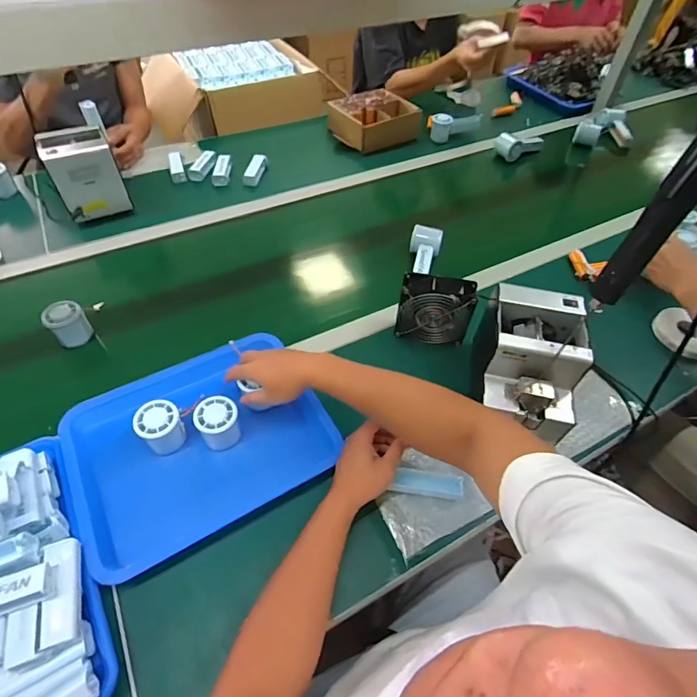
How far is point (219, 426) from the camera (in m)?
0.583
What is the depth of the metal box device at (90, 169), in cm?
92.4
